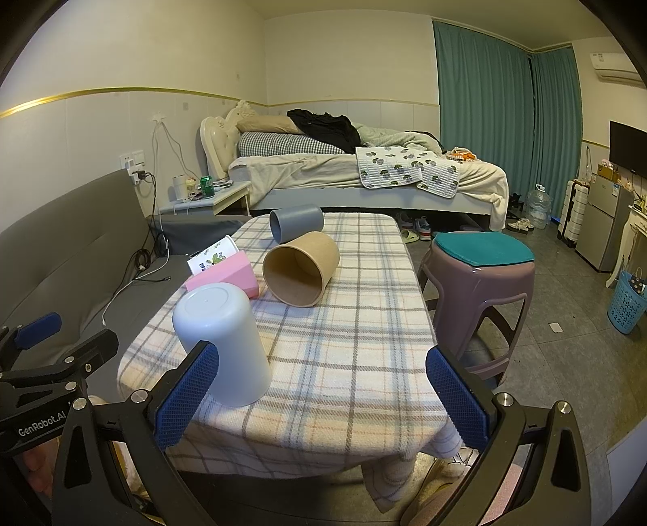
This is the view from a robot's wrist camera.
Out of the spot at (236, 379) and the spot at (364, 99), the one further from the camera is the spot at (364, 99).
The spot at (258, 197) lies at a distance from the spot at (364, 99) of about 191 centimetres.
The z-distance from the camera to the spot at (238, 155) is 170 centimetres.
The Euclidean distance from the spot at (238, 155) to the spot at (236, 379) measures 190 centimetres.
